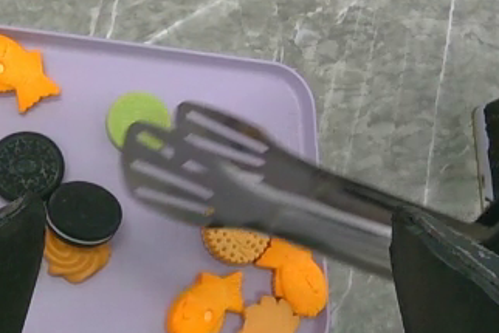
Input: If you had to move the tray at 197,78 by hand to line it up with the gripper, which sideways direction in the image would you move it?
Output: right
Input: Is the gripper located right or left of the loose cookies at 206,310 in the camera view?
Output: right
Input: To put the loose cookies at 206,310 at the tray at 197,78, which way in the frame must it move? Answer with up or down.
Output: up
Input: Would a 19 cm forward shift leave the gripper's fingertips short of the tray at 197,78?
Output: yes
